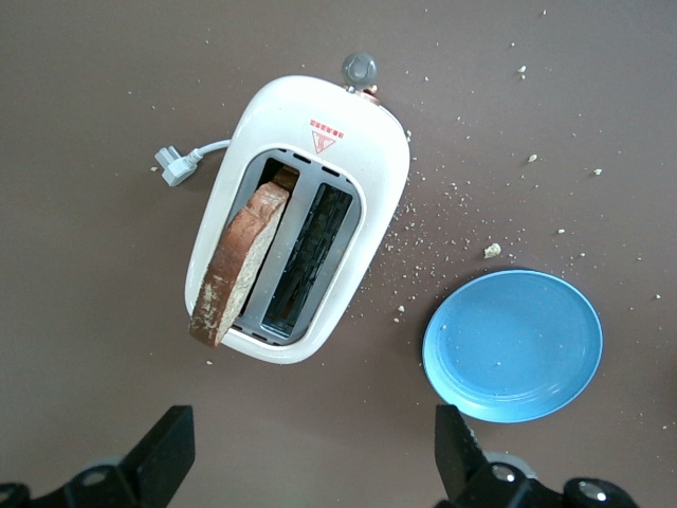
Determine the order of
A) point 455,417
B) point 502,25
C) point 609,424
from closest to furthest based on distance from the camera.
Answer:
point 455,417 < point 502,25 < point 609,424

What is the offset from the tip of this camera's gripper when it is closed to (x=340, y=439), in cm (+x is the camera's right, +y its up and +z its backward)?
(0.7, -18.5, -39.4)

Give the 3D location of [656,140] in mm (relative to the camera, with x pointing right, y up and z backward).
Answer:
(311, 117, -402)

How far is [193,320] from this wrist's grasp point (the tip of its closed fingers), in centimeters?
12.4

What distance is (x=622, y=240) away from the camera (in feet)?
1.433

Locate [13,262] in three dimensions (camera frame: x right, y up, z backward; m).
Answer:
(-0.417, -0.005, -0.515)

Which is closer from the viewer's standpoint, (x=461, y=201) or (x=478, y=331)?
(x=461, y=201)

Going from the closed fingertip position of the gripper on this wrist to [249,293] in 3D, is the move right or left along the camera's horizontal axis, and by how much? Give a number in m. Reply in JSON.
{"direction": "left", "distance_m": 0.063}

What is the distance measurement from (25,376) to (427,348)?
55.8cm

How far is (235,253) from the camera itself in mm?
236

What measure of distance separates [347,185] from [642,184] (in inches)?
13.07

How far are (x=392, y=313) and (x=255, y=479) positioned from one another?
338 millimetres

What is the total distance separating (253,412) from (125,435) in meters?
0.205

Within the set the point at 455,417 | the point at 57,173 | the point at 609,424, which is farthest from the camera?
the point at 609,424

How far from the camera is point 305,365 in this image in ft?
1.724

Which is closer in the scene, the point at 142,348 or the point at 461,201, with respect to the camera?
the point at 461,201

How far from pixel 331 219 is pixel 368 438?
14.69 inches

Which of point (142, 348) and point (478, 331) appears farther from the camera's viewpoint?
point (142, 348)

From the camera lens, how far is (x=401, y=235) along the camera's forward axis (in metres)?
0.458

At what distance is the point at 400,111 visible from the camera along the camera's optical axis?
0.417 m

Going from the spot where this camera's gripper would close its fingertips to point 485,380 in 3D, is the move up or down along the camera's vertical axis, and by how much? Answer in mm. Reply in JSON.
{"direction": "down", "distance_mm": 87}

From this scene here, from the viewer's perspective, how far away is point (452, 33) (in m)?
0.390

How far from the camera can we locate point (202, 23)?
407 millimetres

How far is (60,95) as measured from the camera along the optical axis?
44.3 centimetres

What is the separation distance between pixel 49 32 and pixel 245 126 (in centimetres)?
31.3

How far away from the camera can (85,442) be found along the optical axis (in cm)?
60.5

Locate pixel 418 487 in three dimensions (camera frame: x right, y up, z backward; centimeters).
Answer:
(10.7, -32.2, -57.3)
